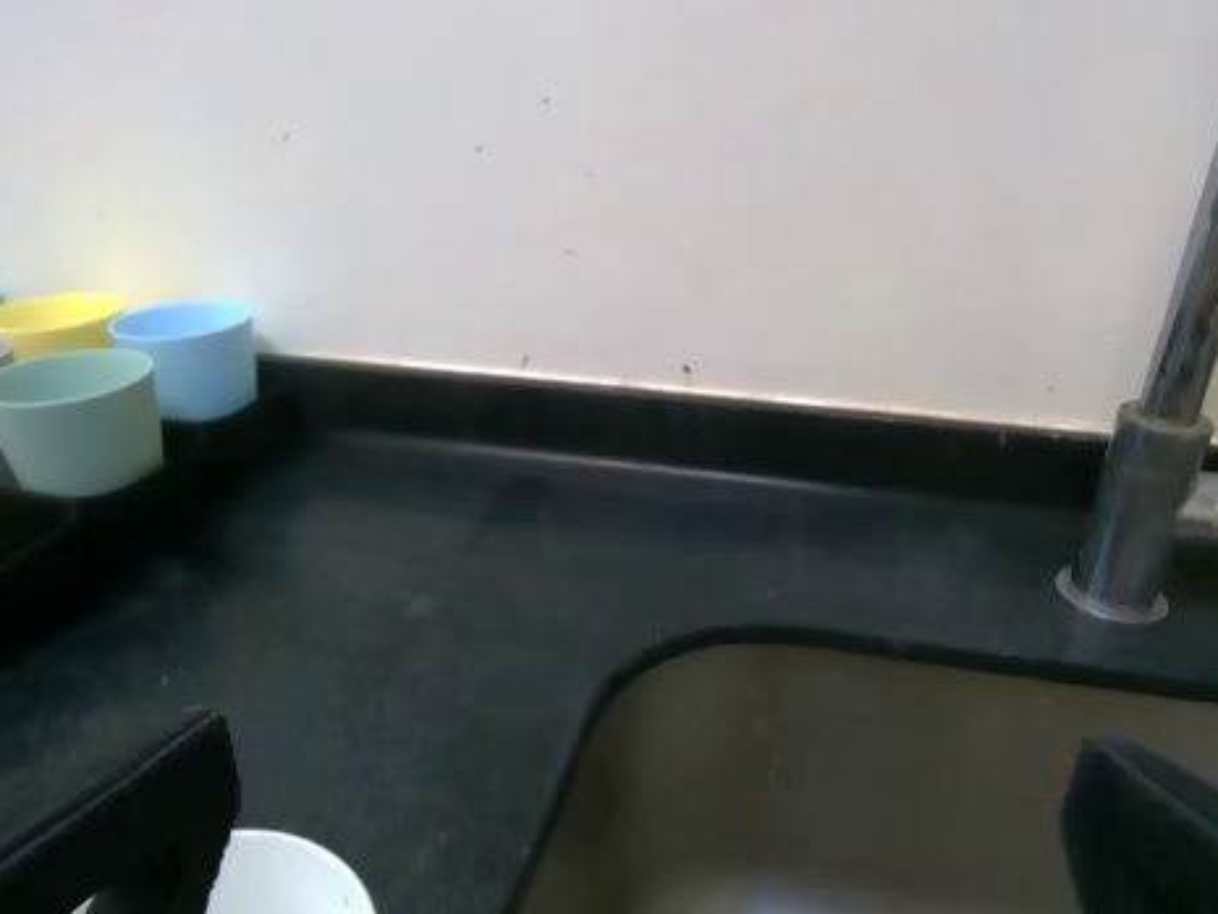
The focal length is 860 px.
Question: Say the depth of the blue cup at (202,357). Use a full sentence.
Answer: The photo places the blue cup at (202,357) at a depth of 46.9 centimeters.

